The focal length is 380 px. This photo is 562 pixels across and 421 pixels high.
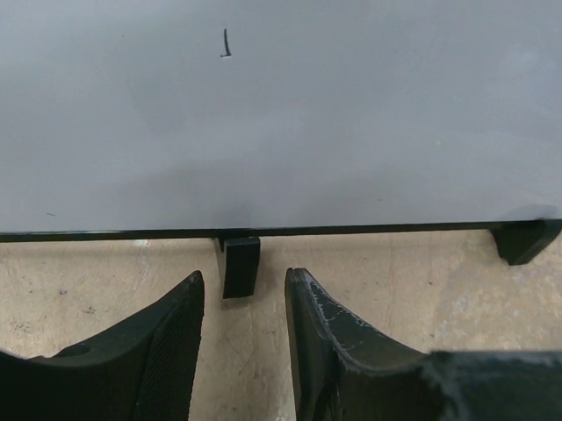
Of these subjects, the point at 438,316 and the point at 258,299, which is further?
the point at 438,316

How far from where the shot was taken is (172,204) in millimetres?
127

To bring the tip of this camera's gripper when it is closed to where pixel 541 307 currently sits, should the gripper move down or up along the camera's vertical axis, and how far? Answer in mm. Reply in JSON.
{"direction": "down", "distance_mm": 27}

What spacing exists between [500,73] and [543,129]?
3.7 cm

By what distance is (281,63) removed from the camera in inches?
3.60

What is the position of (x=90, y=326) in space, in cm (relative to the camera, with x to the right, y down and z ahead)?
(-7.6, 4.6, 14.7)

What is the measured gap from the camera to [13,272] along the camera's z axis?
145 mm

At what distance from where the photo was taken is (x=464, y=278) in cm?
19.7

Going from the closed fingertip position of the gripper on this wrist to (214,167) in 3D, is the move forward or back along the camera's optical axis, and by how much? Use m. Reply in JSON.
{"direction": "back", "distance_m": 0.033}

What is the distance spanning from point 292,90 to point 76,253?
0.376ft

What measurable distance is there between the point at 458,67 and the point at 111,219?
0.12 metres

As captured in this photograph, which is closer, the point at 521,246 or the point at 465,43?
the point at 465,43

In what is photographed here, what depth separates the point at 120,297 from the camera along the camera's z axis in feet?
0.50

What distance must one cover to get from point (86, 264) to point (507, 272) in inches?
8.24

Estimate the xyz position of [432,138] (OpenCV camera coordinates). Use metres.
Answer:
(0.048, -0.023, 0.122)

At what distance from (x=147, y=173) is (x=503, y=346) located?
0.19 m

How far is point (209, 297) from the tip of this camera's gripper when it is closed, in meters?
0.03

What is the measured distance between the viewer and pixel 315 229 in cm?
15.0

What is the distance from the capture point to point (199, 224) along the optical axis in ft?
0.45

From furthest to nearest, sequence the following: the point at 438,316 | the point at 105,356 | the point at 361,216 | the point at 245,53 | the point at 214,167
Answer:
the point at 438,316
the point at 361,216
the point at 214,167
the point at 245,53
the point at 105,356

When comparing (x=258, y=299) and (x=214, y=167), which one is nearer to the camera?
(x=214, y=167)

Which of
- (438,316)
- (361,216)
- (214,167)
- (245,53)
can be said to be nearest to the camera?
(245,53)

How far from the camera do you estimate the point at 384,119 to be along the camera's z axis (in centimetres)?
11.2

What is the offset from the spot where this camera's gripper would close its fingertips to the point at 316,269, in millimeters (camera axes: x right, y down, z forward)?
(28, 2, 29)

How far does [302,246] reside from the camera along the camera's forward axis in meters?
0.18

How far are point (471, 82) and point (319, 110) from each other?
4.4cm

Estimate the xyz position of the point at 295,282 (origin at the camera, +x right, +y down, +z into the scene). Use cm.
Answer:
(0.5, 2.5, 13.2)
